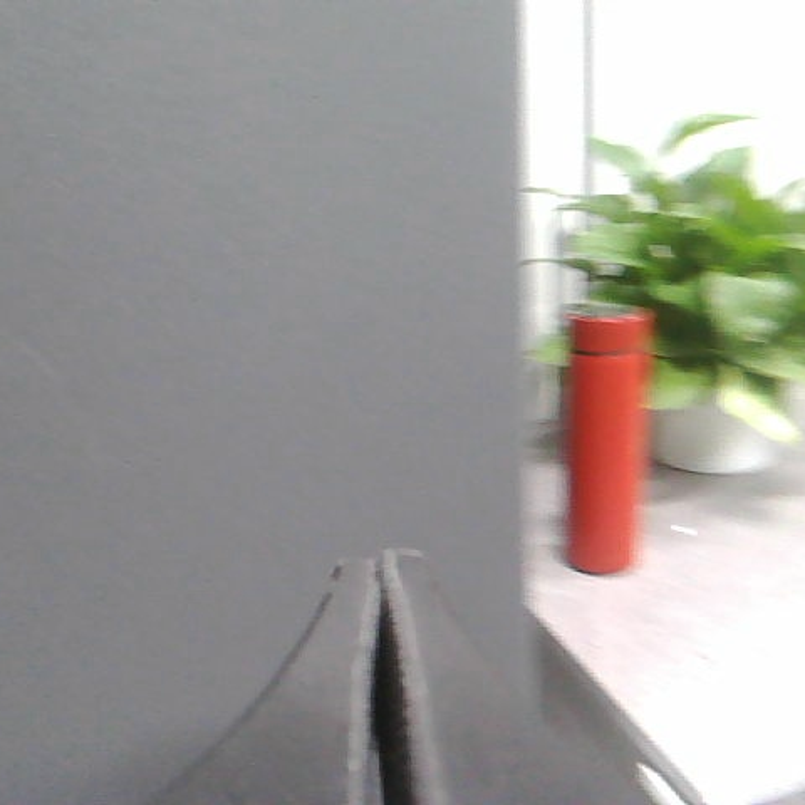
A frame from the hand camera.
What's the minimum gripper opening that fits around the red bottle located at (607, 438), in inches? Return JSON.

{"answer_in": 2.9}

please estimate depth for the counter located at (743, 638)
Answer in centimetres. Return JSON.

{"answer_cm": 64.8}

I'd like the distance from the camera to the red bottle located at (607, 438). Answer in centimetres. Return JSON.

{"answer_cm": 71.0}

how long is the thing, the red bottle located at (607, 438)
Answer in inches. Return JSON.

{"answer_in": 9.4}

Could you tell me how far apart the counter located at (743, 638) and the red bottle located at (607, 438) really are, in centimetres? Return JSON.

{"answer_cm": 18.5}

